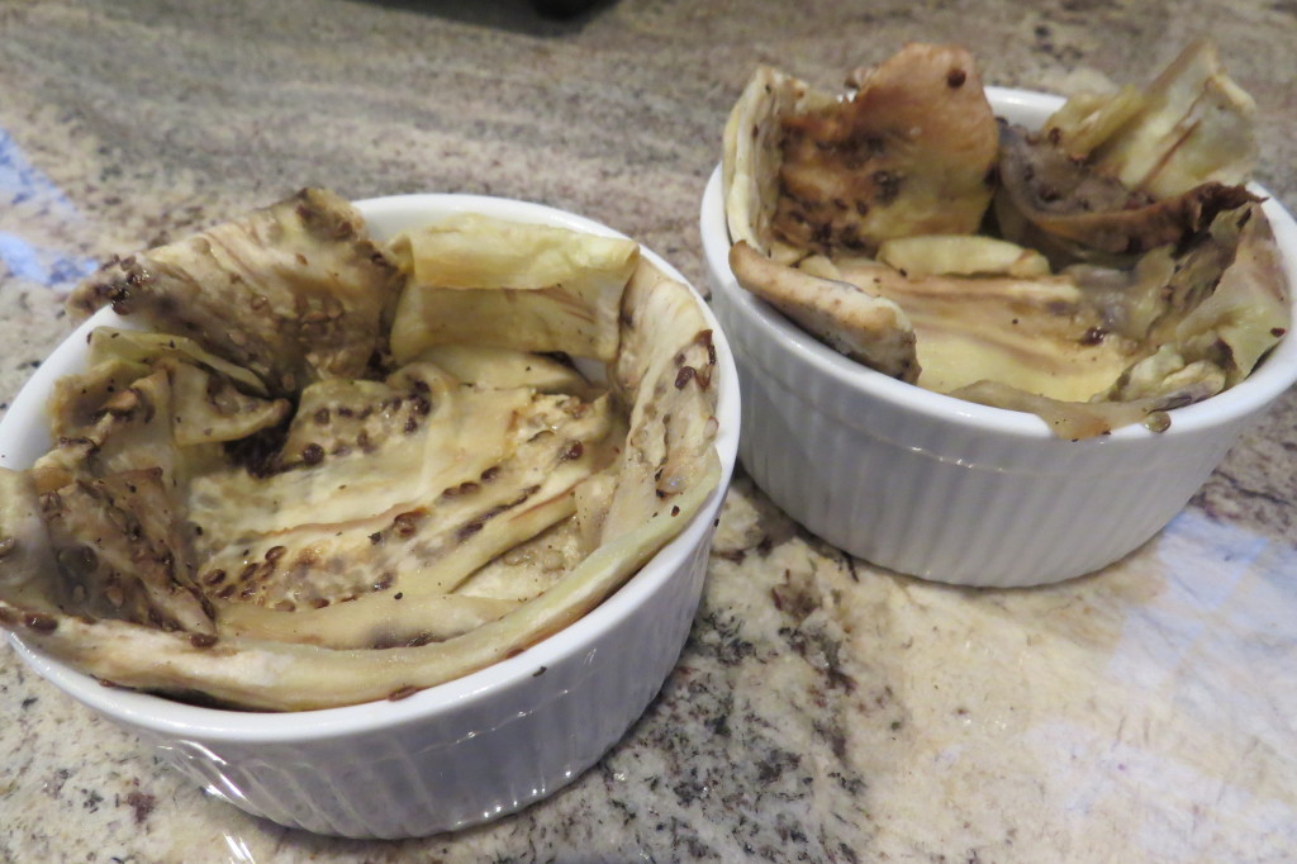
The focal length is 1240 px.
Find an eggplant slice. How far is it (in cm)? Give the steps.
Location: (264, 290)
Edges: (76, 288), (395, 293)
Span in pixels = √((395 − 76)² + (293 − 288)²) = 319 px
Actual span ≈ 4.7 cm
Depth = focal length × actual span ÷ span in pixels = 1240 × 4.7 ÷ 319 = 18.3 cm
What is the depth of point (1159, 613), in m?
0.192
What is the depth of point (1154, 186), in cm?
19.6
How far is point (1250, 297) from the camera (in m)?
0.171
